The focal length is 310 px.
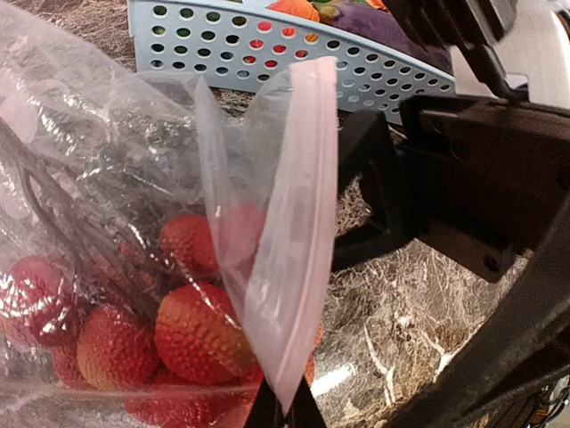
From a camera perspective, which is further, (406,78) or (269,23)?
(406,78)

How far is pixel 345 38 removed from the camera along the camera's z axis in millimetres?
156

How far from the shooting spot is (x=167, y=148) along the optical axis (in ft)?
0.598

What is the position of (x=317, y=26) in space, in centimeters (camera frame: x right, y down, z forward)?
(2.2, -10.4, 14.6)

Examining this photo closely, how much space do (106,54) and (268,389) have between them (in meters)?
0.240

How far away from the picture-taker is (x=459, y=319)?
23.5cm

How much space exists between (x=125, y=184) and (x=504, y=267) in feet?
0.642

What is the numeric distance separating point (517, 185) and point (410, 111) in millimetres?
58

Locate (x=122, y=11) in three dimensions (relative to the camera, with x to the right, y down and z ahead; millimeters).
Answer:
(-136, -178, 203)

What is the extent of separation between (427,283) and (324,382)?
12.0 cm

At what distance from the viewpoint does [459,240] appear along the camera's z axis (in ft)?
0.366

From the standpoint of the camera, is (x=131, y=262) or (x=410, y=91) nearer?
(x=131, y=262)

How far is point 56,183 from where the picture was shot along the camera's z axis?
6.00 inches

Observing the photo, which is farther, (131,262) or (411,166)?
(131,262)

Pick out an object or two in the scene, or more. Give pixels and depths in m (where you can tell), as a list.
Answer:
- purple eggplant [392,22]
- pale zipper [321,180]
- orange mango [294,7]
- bag [98,160]: 0.164 m

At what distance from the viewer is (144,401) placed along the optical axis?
0.121 m

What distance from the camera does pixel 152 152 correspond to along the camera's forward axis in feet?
0.584

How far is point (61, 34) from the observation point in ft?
0.576
